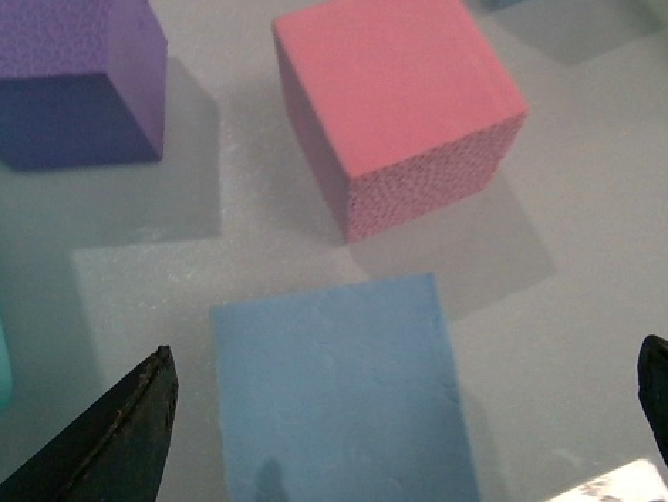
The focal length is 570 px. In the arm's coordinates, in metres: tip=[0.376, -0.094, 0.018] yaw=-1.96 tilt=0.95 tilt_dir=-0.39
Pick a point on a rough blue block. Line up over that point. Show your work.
Rough blue block: pixel (347, 442)
Where the gripper would land: (372, 380)
Error right in the picture ≈ -0.006 m
Error up in the picture ≈ -0.014 m
Picture right, in the arm's axes = (cos(yaw), sin(yaw)) = (cos(-1.96), sin(-1.96)) = (-0.379, -0.925)
Picture up, in the arm's axes = (-sin(yaw), cos(yaw)) = (0.925, -0.379)
Move = error right × picture right + error up × picture up = -0.006 × (-0.379, -0.925) + (-0.014) × (0.925, -0.379) = (-0.011, 0.011) m
Target = tip + move = (0.376, -0.094) + (-0.011, 0.011) = (0.365, -0.083) m
Distance to move = √((-0.011)² + 0.011²) = 0.016 m
Already lined up (within 0.02 m)? 0.016 < 0.02, so yes
